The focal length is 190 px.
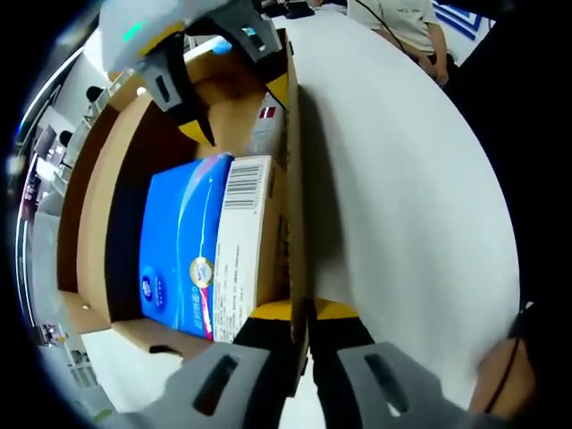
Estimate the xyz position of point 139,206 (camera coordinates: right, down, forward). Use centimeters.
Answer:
(-15.6, -1.0, 13.6)

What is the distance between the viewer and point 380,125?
0.592 ft

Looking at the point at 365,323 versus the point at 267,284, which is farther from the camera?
the point at 365,323

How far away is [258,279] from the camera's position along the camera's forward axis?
95mm

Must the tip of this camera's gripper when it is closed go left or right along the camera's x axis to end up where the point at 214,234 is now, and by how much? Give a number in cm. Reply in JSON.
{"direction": "left", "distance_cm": 5.1}

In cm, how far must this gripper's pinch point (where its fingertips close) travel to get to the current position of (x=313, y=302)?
2.7

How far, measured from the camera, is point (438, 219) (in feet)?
0.480

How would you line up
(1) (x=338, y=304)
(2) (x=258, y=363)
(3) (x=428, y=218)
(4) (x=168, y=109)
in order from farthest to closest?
(3) (x=428, y=218) > (4) (x=168, y=109) > (1) (x=338, y=304) > (2) (x=258, y=363)

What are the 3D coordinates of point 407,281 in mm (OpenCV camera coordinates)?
(95, 56, 139)

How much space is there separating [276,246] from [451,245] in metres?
0.165

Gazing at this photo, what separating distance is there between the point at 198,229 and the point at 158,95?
120 mm

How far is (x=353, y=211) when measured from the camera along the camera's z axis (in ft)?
0.531

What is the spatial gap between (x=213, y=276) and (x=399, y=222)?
6.10 inches

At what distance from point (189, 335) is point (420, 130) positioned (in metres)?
0.298

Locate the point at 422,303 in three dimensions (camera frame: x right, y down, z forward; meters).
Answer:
(0.112, 0.079, 0.130)

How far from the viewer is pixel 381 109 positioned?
18.6cm

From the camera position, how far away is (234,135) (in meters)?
0.205

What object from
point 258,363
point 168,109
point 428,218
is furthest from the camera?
point 428,218

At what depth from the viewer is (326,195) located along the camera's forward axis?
0.555ft

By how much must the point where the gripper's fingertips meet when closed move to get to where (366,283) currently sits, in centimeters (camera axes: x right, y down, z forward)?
(6.0, 0.6, 2.0)

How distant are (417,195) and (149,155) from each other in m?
0.287

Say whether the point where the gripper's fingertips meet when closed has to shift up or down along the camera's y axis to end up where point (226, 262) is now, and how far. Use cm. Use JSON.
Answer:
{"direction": "up", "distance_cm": 2.5}

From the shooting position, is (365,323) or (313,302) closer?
(313,302)

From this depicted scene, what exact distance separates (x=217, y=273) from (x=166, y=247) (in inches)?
2.22

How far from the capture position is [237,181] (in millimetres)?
110

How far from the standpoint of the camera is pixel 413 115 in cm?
17.8
